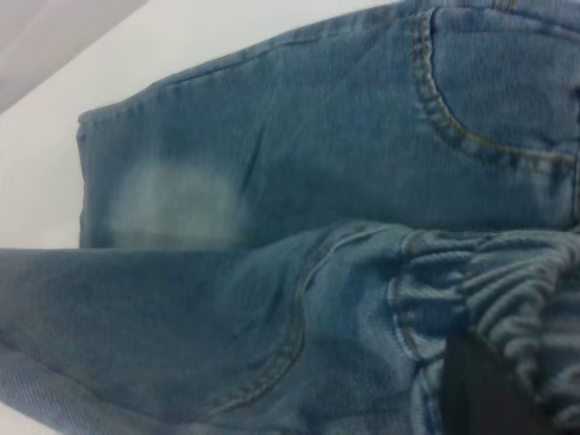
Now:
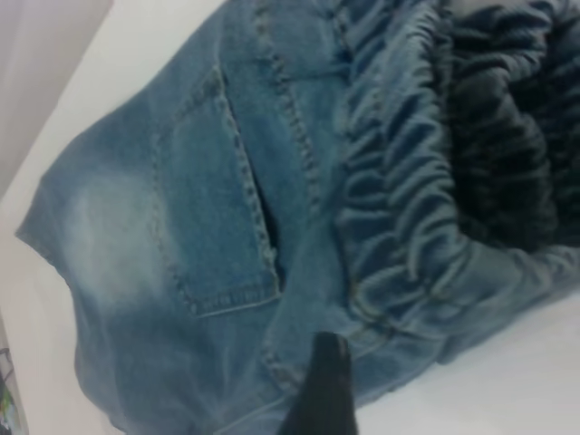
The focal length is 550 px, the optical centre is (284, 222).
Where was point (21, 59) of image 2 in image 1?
out of view
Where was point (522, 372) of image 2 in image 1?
out of view
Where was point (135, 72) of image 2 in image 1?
[223, 29]
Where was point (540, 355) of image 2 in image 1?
out of view
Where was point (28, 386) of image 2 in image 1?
out of view
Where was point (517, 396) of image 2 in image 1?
out of view
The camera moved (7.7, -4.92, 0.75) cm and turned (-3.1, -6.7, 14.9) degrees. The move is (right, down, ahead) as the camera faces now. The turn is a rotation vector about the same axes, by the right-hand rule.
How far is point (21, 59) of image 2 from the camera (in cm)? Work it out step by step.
Same point in image 1: out of view, so can't triangulate
Depth by eye ≈ 55.8 cm
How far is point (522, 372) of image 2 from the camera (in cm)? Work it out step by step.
Same point in image 1: out of view, so can't triangulate
Depth by eye ≈ 19.6 cm
